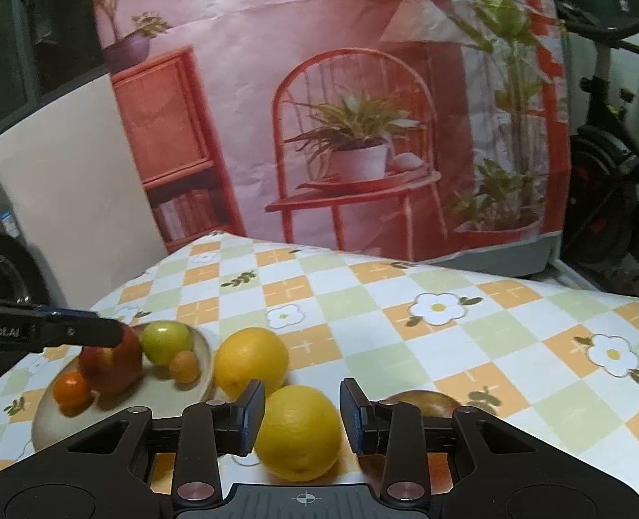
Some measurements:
### Looking at this photo, what's the depth of the small orange at <72, 390>? Reply in plain English.
From the viewpoint of this photo, the small orange at <72, 390> is 26.1 cm away.

### Please give distance of point <584, 313> from point <54, 190>. Reply in plain English.
From point <584, 313> to point <54, 190> it is 141.3 cm.

### If I'm looking through this camera, how far away is point <186, 474>? Reply in plain English.
The camera's distance to point <186, 474> comes out to 5.7 cm.

### Report the depth value at point <530, 310>. Reply in plain English.
Relative to the camera, point <530, 310> sits at a depth of 30.2 cm.

### camera to point <54, 190> longer than camera to point <584, 313>? Write 1 for yes and 0 for no.
1

### Judge whether point <562, 264> lies more than 200 cm away from the camera. Write 1 for yes and 0 for no.
0

### Has point <148, 189> got more than 61 cm of space between it and the camera? Write 1 for yes and 0 for no.
1

### the depth at point <297, 406>? Reply in plain English.
The scene depth at point <297, 406> is 18.8 cm.

